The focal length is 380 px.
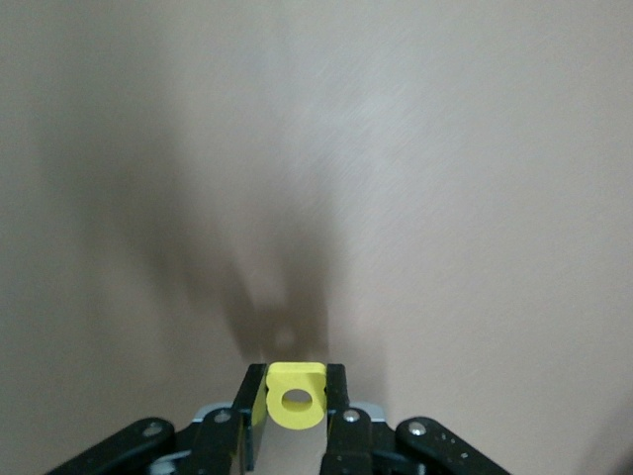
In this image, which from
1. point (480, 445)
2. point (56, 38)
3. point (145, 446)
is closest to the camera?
point (145, 446)

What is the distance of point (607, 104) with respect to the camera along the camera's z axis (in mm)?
167

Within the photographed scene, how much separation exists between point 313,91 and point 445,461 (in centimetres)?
13.9

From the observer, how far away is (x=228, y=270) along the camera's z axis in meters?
0.167

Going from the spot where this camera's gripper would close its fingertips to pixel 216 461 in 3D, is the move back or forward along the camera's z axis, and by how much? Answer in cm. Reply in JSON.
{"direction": "back", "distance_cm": 7.5}

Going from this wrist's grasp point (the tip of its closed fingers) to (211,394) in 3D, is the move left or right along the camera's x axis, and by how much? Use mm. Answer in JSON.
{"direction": "left", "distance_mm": 39}

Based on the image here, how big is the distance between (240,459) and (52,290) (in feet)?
0.376

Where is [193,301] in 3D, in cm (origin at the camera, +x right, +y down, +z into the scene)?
(-5.5, 2.6, 16.7)

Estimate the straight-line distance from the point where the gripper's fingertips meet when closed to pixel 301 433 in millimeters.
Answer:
30

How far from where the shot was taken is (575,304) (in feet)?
0.579

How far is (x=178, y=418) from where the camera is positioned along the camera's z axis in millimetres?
173

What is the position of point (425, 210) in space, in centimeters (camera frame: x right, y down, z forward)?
(4.7, -1.4, 16.8)

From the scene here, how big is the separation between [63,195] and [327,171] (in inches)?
4.39

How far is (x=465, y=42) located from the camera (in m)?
0.161

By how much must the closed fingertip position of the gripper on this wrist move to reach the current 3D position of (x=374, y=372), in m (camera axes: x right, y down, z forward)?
(0.035, -0.002, 0.011)

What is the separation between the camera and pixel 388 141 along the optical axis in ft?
0.538

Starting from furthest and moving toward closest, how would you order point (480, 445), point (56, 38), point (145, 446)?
point (480, 445) > point (56, 38) > point (145, 446)

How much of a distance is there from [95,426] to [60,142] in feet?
0.411

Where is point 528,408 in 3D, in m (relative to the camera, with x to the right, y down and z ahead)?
(0.100, 0.079, 0.181)

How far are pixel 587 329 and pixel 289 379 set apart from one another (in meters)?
0.141

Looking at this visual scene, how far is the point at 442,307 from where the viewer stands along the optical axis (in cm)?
17.3

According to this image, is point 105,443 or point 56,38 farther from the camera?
point 56,38

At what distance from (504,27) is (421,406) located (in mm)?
171

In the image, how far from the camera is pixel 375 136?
6.43 inches

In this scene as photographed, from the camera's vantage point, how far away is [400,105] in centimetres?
16.2

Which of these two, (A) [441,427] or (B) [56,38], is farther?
(B) [56,38]

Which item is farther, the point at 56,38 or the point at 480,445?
the point at 480,445
